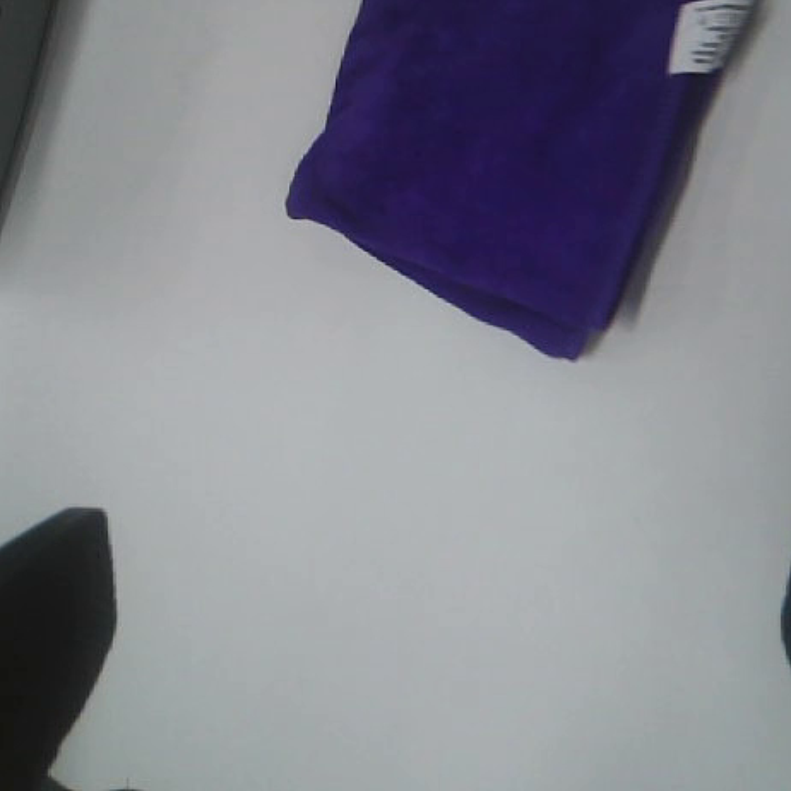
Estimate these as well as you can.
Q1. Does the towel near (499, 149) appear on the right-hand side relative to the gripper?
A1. yes

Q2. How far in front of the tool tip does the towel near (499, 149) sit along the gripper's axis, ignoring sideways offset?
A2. approx. 266 millimeters

